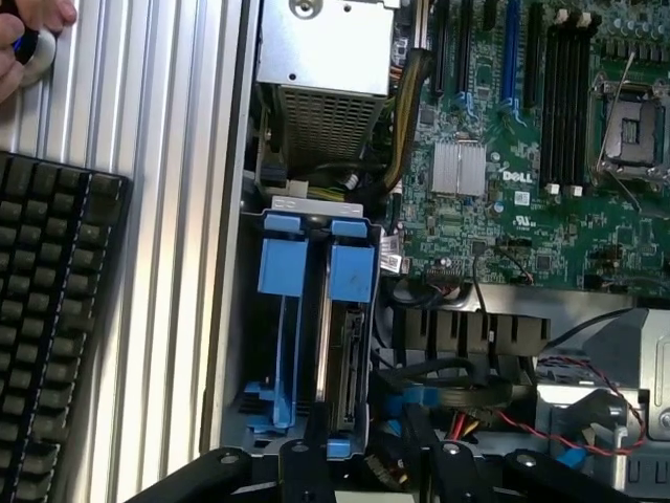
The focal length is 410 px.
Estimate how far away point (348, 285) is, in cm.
19.7
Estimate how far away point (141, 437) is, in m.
0.342
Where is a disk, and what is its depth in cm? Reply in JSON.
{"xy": [344, 371], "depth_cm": 20.2}
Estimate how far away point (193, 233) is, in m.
0.349
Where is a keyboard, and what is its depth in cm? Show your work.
Pixel: (42, 315)
Edges: (63, 165), (63, 445)
Apparent size = 445 - 165 = 280 px
Physical size ~ 21.3 cm
Depth = focal length * physical size / apparent size = 410 * 21.3 / 280 = 31.2 cm
